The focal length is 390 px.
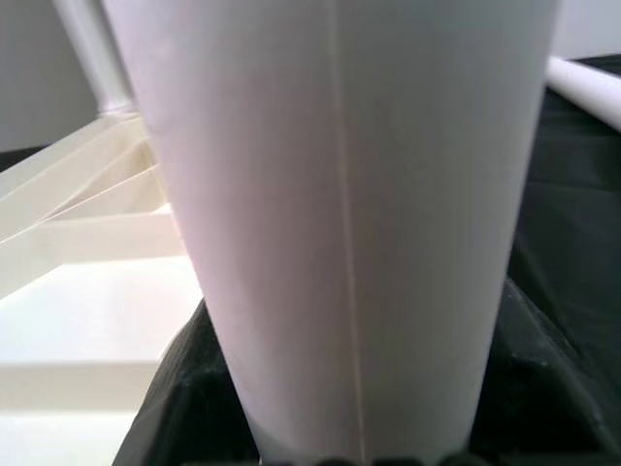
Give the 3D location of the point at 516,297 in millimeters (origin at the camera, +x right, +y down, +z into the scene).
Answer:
(35, 12, 68)

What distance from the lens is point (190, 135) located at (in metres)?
0.051

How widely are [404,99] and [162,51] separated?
2.9cm

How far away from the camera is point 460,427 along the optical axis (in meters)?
0.062

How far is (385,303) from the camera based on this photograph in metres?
0.057

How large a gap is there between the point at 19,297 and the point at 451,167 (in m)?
0.301

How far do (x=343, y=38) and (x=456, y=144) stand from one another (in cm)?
1.9

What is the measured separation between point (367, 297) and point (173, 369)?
0.032 m

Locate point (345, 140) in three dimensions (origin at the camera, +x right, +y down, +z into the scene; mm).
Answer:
(4, -10, 47)

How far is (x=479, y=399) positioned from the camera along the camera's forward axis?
0.062 metres

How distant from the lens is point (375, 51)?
0.138ft

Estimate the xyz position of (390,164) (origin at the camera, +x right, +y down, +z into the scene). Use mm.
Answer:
(10, -8, 48)

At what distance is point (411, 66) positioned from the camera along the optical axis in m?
0.043

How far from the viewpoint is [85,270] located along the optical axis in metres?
0.271

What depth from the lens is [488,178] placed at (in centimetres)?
5.2

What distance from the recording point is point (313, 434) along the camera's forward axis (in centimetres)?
5.9

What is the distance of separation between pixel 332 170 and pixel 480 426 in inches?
1.95
